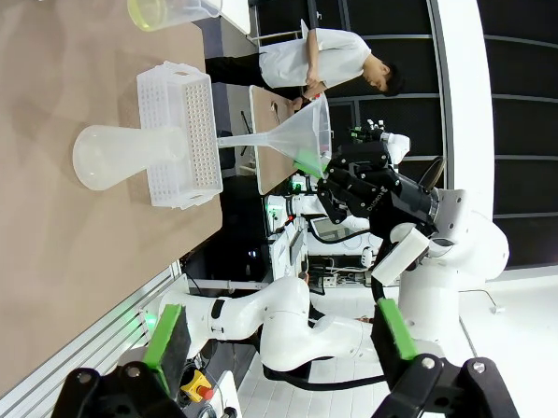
how far is the spot at pixel [371, 16] from the spot at pixel [34, 409] in real life
I need it in centimeters.
546.4 cm.
how far is the spot at pixel [552, 256] from the spot at pixel [463, 76] in real life
I need it in centimeters.
327.2 cm.
how far is the spot at pixel [3, 127] from the spot at pixel [35, 235] in real life
I need it in centimeters.
15.0 cm.
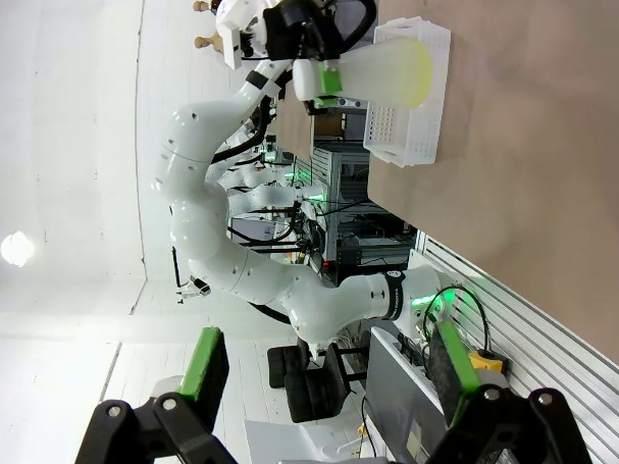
how far is the spot at pixel [130, 27] from the spot at pixel [597, 362] in real life
I need it in centimeters.
515.0 cm.
how far is the spot at pixel [91, 371] from the spot at pixel [59, 224] in real life
I need it in centimeters.
234.7 cm.
how far is the spot at pixel [531, 11] from the spot at pixel [241, 372] in real life
I need it in centimeters.
352.0 cm.
